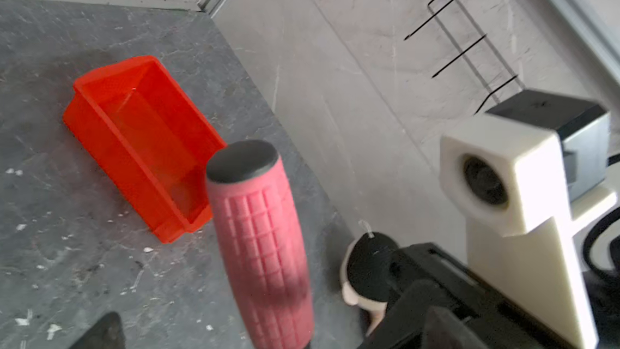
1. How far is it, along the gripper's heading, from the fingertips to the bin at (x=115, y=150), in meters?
0.280
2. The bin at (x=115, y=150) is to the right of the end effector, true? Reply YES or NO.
NO
